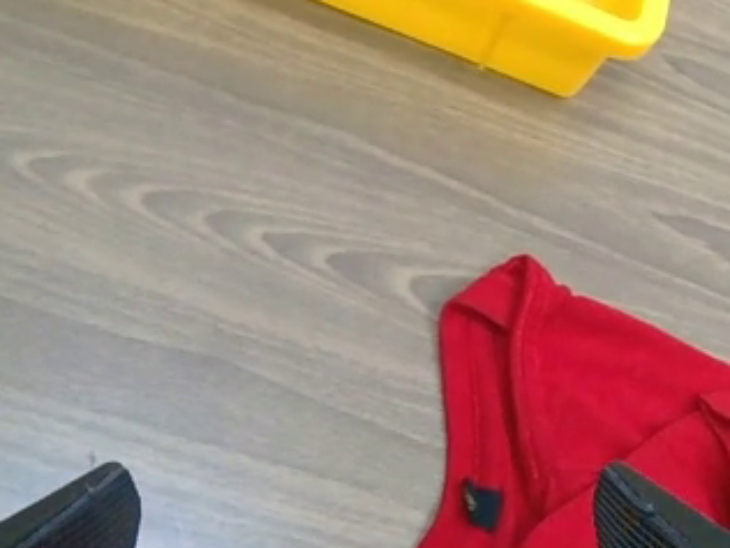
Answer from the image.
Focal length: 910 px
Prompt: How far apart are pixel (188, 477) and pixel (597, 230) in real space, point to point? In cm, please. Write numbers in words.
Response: Twenty-one centimetres.

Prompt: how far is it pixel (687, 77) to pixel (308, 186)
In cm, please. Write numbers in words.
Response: Twenty-one centimetres.

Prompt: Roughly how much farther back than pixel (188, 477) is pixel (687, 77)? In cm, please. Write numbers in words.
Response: Fourteen centimetres.

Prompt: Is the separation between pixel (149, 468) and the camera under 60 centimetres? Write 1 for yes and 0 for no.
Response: 1

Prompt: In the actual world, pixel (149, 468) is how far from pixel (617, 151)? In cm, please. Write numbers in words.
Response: Twenty-six centimetres.

